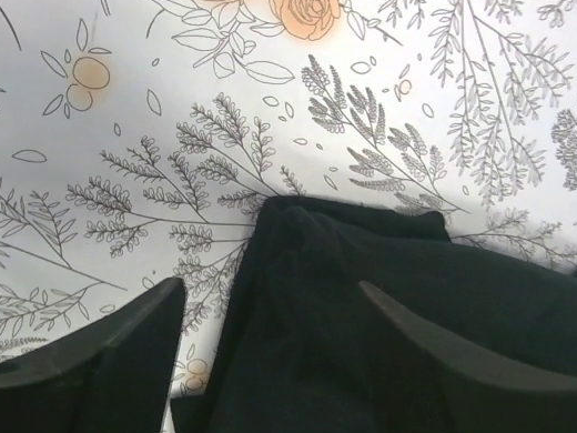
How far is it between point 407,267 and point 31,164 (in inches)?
6.56

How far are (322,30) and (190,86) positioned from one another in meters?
0.059

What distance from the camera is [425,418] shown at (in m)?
0.082

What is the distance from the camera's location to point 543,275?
0.222 m

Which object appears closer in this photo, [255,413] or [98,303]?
[98,303]

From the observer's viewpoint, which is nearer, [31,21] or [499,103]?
[31,21]

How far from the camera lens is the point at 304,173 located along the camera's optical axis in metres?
0.196

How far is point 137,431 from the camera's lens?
100 mm

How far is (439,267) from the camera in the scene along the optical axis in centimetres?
21.0

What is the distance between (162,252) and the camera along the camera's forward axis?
186mm

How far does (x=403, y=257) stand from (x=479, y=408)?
5.89 inches

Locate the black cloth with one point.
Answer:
(367,390)

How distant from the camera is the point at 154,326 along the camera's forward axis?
0.378 ft

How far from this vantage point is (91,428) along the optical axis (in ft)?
0.247

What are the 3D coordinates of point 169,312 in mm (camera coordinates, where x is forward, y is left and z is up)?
(131, 37, -30)

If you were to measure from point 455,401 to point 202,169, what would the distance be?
13.8cm

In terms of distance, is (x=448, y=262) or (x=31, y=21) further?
(x=448, y=262)

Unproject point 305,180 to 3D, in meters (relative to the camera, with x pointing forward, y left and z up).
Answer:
(0.197, -0.008, 0.016)
